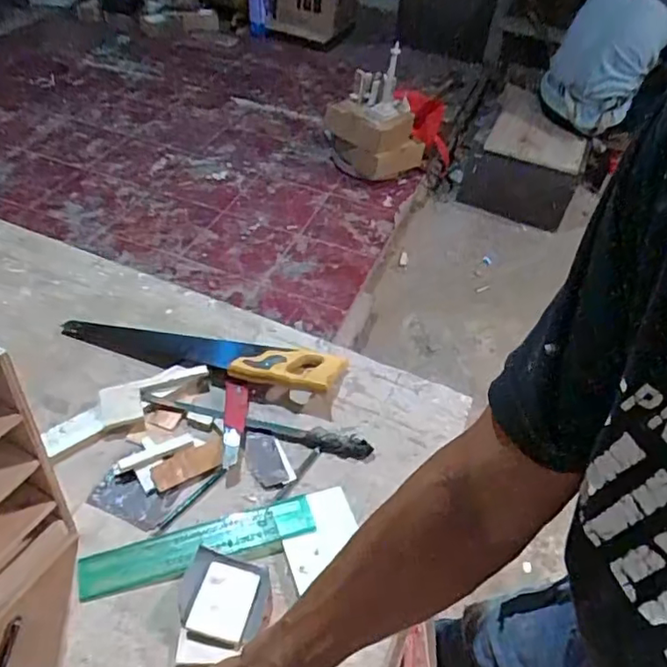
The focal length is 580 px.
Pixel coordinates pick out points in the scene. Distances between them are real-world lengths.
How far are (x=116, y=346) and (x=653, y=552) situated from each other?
75.8 centimetres

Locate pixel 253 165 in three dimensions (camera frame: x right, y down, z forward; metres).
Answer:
(-0.348, -0.728, 2.515)

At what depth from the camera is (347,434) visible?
76.3 cm

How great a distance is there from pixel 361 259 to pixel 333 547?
145.5 centimetres

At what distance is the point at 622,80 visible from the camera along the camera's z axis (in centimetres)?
226.2

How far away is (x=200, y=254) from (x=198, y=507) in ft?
4.79

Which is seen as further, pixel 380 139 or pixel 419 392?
pixel 380 139

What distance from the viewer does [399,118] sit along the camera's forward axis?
2.23 meters

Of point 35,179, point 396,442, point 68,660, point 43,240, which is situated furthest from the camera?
point 35,179

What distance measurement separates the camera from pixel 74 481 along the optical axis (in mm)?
685

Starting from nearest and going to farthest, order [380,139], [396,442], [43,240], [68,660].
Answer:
1. [68,660]
2. [396,442]
3. [43,240]
4. [380,139]

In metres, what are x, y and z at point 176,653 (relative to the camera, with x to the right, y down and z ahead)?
(-0.153, 0.312, 0.566)

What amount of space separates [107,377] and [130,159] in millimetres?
1885

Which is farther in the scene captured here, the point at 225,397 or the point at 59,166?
the point at 59,166

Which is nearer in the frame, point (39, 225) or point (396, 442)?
point (396, 442)

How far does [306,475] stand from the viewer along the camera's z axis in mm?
723

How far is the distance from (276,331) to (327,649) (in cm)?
54.2

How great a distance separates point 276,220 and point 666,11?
173.5 centimetres

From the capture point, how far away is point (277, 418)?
77.8cm

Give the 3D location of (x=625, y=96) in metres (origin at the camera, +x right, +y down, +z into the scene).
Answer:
(1.147, -0.930, 2.281)

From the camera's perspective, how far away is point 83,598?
0.60 meters

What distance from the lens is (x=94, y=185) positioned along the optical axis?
7.681 ft

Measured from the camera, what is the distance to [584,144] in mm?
2339
